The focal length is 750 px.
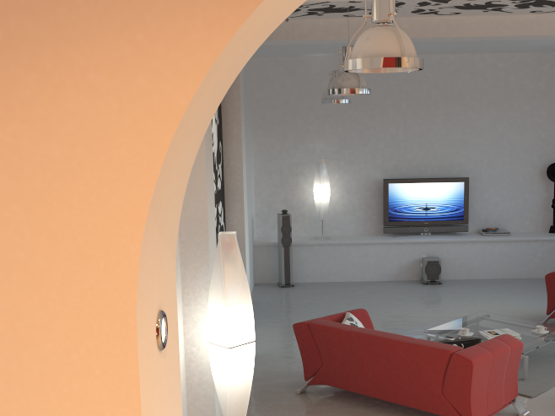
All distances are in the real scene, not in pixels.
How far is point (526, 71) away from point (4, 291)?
37.2ft

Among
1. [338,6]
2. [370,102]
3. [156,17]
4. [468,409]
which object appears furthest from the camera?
[370,102]

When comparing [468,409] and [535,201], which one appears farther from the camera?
[535,201]

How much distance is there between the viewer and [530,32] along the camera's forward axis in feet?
24.8

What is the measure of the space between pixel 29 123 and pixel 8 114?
0.05 meters

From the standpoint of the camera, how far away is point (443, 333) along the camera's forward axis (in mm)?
7617

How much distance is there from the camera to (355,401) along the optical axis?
260 inches

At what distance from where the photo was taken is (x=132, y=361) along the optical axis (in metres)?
1.67

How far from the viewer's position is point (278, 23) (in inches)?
79.7

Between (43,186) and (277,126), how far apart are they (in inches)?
413

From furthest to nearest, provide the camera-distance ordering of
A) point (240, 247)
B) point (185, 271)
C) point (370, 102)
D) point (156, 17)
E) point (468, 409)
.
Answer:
point (370, 102) → point (240, 247) → point (468, 409) → point (185, 271) → point (156, 17)

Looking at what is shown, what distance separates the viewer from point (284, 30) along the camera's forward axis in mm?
7661

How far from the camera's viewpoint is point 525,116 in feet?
39.0

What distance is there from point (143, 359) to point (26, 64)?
694 millimetres

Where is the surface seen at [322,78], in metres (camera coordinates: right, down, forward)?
(0.72, -2.04, 11.94)

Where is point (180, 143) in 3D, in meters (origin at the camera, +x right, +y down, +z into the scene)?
(-0.22, -0.15, 1.75)

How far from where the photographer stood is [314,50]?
35.6 feet

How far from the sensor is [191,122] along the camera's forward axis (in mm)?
1777

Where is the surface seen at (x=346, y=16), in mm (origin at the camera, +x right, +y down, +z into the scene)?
(682, -1887, 7462)

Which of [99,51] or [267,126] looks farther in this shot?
[267,126]

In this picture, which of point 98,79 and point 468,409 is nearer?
point 98,79

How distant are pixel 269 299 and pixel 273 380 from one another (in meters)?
3.46

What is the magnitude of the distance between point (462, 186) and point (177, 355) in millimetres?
10193
